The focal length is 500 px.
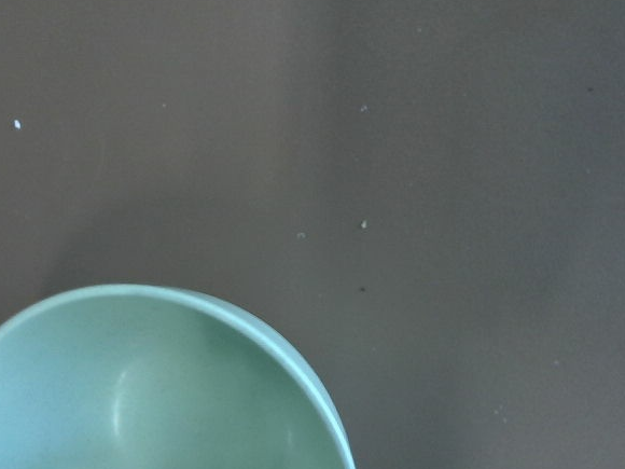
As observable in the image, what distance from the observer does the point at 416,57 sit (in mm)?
181

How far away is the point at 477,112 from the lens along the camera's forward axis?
0.588ft

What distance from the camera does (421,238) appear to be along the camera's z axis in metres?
0.186

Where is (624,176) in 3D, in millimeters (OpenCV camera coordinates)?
(110, -20, 173)

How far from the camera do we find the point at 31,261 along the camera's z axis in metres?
0.212

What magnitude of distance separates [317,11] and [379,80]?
3.5 cm

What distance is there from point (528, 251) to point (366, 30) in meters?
0.100

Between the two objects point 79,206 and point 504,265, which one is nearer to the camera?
point 504,265

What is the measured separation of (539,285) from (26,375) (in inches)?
7.20

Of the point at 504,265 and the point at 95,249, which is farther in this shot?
the point at 95,249

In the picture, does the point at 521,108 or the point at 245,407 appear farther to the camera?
the point at 245,407

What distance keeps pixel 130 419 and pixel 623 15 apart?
9.39 inches

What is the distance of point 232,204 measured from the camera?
0.644ft

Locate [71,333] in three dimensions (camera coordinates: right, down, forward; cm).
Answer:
(-8.1, 3.3, 16.9)

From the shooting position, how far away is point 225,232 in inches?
7.78

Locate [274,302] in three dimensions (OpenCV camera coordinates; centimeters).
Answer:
(-1.5, 2.7, 19.7)

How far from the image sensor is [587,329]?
0.179 metres

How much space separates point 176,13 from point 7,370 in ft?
0.464

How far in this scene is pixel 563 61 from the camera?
0.173 metres

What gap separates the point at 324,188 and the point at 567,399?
0.119 meters

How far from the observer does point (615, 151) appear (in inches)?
6.81
